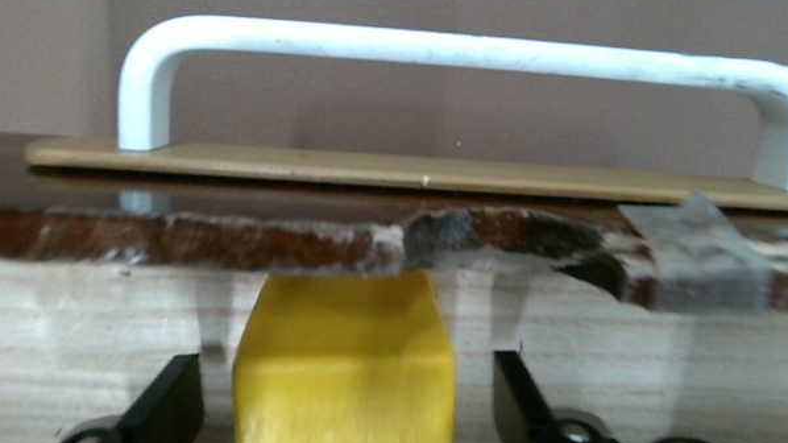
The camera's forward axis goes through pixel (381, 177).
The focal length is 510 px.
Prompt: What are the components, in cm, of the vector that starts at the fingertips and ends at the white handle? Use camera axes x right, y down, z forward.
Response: (10.2, -8.2, -4.6)

